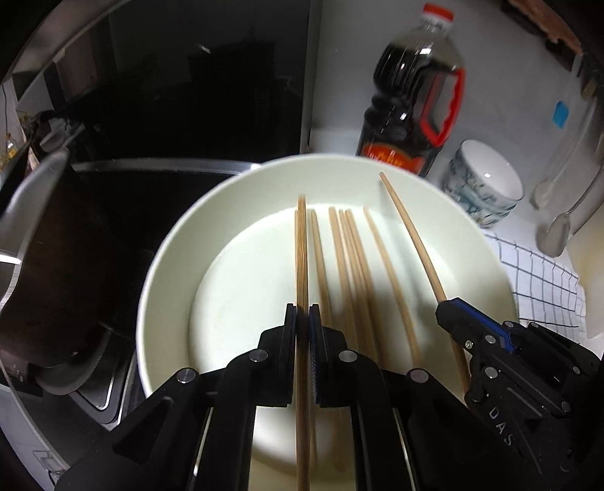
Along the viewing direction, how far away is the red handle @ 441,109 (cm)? 24.5 cm
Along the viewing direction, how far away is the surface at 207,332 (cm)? 17.0 cm
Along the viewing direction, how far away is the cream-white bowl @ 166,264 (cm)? 14.5 cm
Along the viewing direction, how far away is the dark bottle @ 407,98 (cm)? 17.5 cm
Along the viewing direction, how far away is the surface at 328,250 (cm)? 21.7 cm
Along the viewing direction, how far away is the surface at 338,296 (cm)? 19.3 cm
